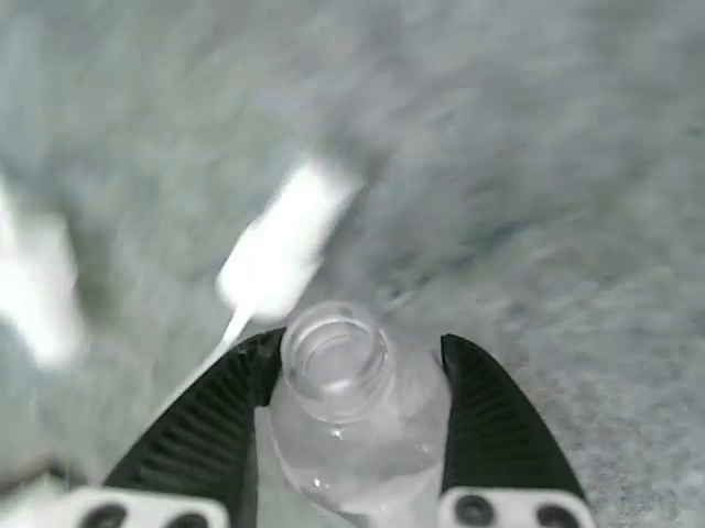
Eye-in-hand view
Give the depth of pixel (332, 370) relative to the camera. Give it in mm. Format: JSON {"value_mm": 121}
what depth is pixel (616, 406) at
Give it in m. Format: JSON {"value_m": 0.16}
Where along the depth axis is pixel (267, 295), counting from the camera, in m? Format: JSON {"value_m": 0.13}
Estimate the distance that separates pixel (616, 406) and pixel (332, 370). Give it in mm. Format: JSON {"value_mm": 103}
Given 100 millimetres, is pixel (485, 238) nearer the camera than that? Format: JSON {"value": false}
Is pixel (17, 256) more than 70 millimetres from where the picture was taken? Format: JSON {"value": true}
